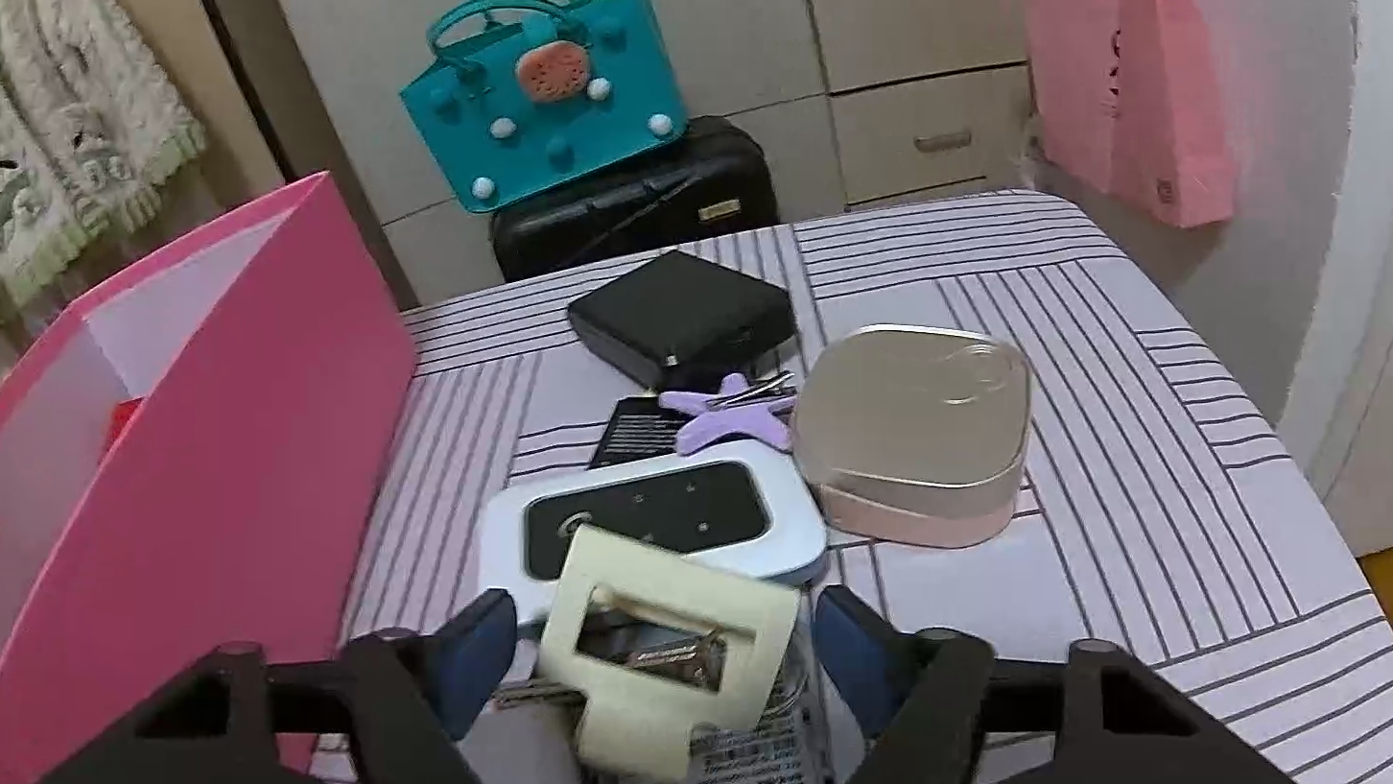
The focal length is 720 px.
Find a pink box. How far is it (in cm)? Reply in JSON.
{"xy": [258, 338], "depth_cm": 21.5}
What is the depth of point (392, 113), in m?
0.919
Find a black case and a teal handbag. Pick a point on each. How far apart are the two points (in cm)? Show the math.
Black case: pixel (700, 186), depth ≈ 82.3 cm
Teal handbag: pixel (540, 100), depth ≈ 74.9 cm
Difference in the image plane ≈ 20.5 cm
Depth difference = 82.3 - 74.9 = 7.4 cm
Distance = sqrt(difference in the image plane^2 + depth difference^2) = sqrt(20.5^2 + 7.4^2) = 21.8 cm
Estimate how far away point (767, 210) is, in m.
0.856
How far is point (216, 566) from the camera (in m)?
0.176
